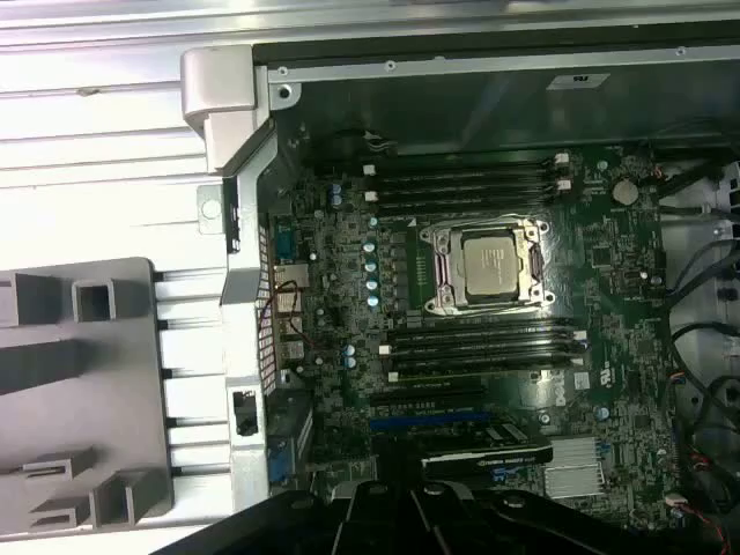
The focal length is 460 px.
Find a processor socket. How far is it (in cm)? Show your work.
Pixel: (489, 265)
Opposite edges: (435, 269), (542, 262)
Size in the image = √((542 − 435)² + (269 − 262)²) = 107 px
Actual size ≈ 8.4 cm
Depth = focal length × actual size ÷ size in the image = 460 × 8.4 ÷ 107 = 36.1 cm
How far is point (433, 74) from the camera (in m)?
0.21
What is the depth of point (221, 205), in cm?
22.3
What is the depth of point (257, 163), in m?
0.22
